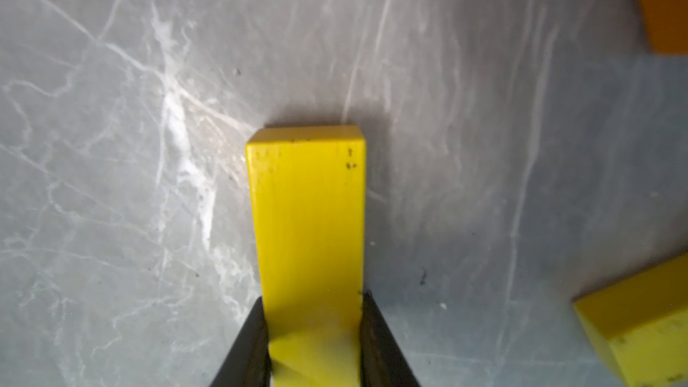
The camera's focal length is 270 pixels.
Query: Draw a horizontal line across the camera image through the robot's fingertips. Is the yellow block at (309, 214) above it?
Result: Yes
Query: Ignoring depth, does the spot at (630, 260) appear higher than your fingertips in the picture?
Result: Yes
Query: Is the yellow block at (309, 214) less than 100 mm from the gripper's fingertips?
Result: Yes
